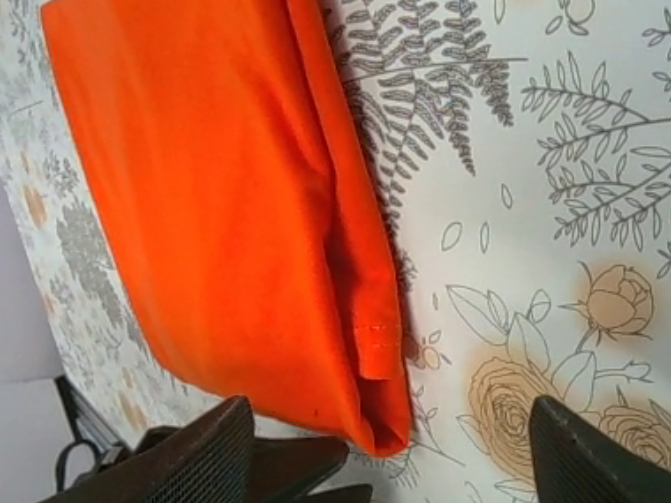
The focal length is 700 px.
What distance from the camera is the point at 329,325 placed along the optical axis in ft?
0.74

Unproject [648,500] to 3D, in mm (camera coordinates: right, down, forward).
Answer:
(40, 32, 82)

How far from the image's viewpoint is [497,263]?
186mm

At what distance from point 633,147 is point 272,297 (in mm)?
143

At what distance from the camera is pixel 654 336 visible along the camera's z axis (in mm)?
150

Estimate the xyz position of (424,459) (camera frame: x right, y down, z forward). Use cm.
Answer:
(3.2, 7.5, 24.4)

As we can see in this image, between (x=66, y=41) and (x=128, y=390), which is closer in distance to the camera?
(x=66, y=41)

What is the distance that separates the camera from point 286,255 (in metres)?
0.23

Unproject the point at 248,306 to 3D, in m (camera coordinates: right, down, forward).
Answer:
(-0.033, 0.021, 0.269)

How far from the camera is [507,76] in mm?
166

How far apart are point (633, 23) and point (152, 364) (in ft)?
1.43

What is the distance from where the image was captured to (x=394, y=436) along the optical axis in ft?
0.78

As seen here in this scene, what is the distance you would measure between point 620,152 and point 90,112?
277 millimetres

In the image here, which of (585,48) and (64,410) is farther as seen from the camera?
(64,410)

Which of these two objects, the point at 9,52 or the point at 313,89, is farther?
the point at 9,52

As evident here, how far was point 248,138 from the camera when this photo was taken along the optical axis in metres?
0.24

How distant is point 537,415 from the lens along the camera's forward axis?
136 millimetres

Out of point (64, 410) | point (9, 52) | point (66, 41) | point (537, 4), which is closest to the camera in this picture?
point (537, 4)

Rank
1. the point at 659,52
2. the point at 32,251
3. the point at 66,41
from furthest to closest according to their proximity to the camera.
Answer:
the point at 32,251, the point at 66,41, the point at 659,52

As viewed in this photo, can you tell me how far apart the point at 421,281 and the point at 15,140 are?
0.55m

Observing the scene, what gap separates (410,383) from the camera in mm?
238

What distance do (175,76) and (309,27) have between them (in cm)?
7.8

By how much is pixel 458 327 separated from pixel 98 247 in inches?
15.29
